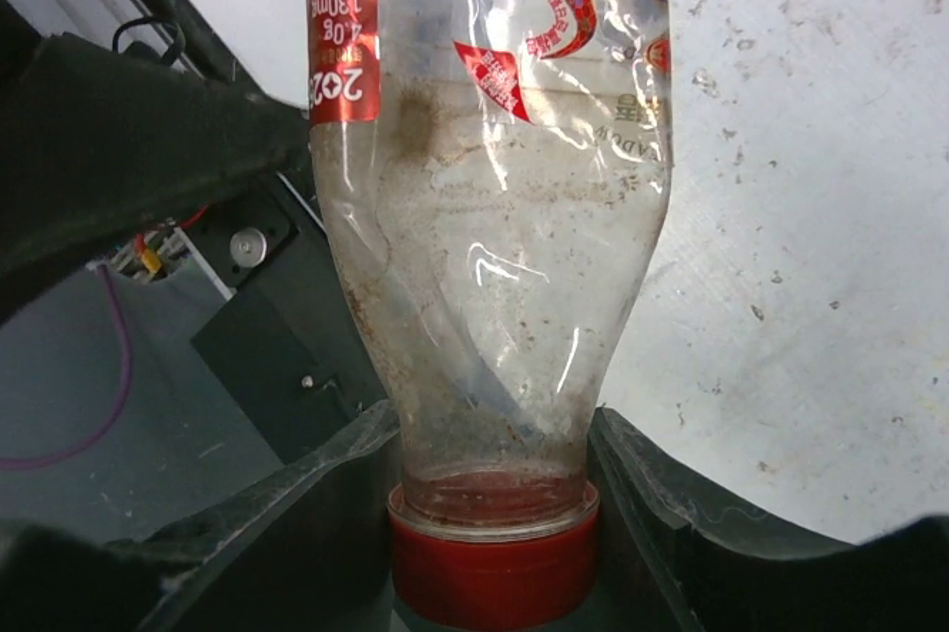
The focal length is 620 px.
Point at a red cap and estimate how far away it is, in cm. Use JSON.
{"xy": [478, 585], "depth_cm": 9.1}
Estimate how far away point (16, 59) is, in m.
0.147
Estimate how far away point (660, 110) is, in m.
0.094
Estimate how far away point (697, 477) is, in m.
0.095
